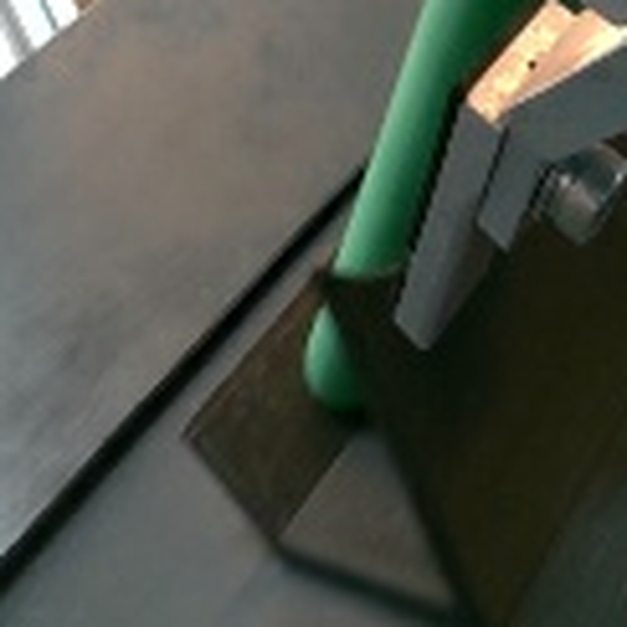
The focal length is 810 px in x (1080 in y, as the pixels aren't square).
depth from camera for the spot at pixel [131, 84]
47.9 centimeters

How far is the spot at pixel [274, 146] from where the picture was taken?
46.6 centimeters

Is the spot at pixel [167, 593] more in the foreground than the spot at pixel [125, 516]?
yes

